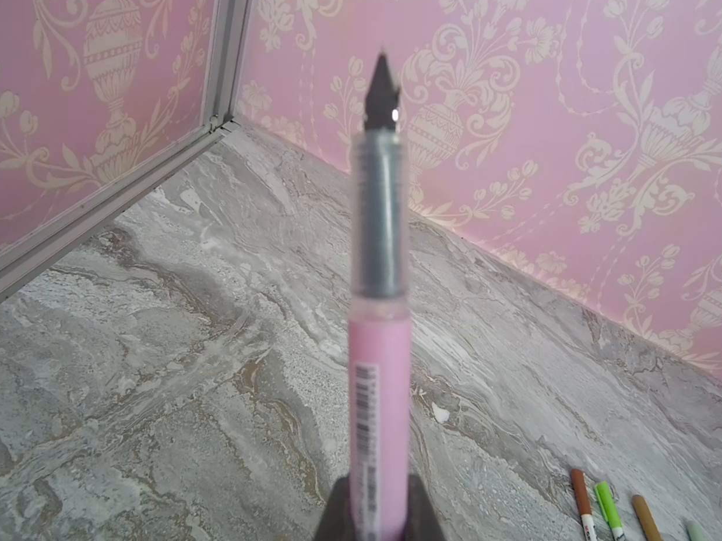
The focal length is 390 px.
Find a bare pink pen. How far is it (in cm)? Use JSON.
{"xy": [379, 329], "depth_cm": 6.6}
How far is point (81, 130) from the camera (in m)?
0.400
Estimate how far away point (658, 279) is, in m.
0.655
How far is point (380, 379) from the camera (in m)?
0.068
